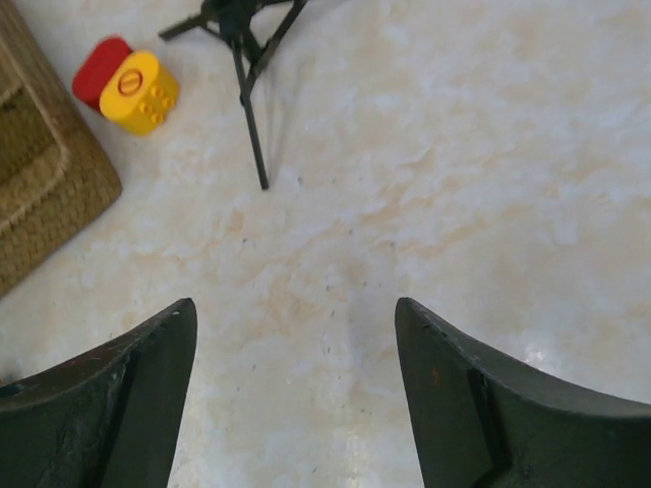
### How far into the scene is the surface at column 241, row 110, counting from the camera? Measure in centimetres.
35.1 cm.

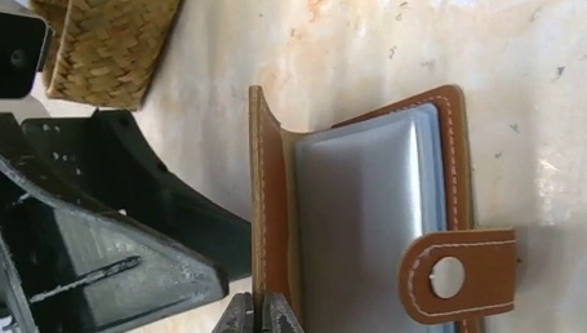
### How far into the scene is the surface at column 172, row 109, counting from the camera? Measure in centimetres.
34.5 cm.

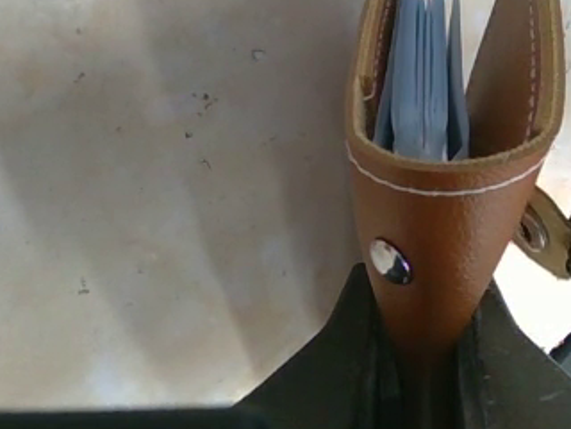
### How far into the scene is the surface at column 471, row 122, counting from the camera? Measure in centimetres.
12.0 cm.

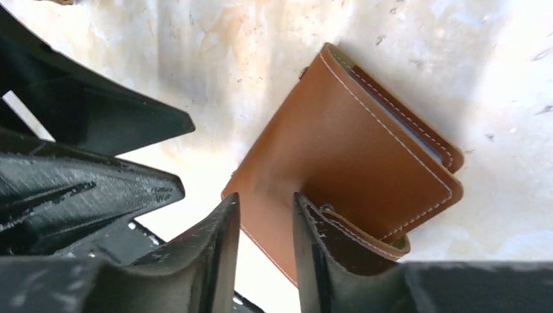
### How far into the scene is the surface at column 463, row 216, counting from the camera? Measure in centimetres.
12.6 cm.

